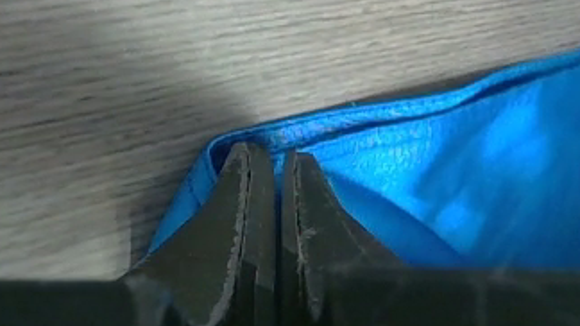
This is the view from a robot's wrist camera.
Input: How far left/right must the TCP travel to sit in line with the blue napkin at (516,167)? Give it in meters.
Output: right 0.072
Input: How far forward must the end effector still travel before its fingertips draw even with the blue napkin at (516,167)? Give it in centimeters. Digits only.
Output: 3.4
